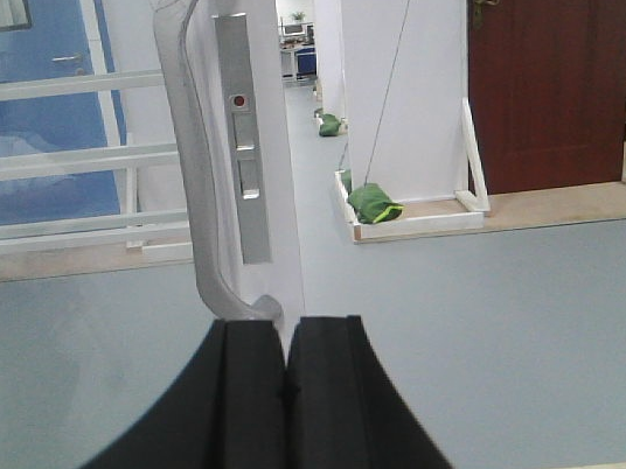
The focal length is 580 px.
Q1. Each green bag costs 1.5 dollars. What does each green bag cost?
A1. 1.5 dollars

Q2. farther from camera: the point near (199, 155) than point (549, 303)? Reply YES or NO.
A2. NO

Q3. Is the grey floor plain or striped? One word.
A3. Plain

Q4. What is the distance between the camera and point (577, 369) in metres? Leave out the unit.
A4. 1.75

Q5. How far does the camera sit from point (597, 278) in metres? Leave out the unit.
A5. 2.30

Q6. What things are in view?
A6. Doors, white rails, green bags, gripper, floor

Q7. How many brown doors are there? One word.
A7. One

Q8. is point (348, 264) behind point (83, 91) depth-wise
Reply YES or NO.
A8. YES

